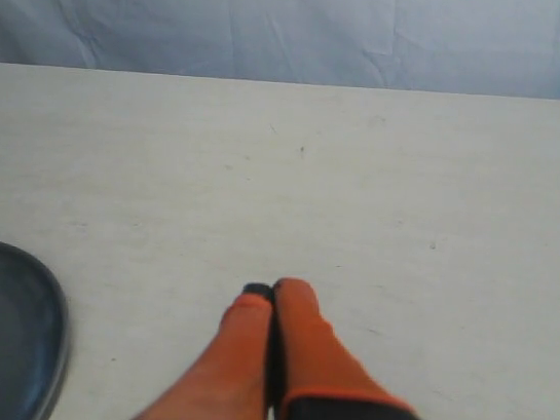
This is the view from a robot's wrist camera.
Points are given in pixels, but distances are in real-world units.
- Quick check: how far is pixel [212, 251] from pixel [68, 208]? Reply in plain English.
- distance from pixel [212, 251] to pixel [68, 208] is roughly 13.8 cm
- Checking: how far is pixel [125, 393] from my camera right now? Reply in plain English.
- Pixel [125, 393] is at a depth of 29.4 cm.
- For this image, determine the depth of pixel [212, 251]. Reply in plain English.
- Relative to the camera, pixel [212, 251] sits at a depth of 38.6 cm.
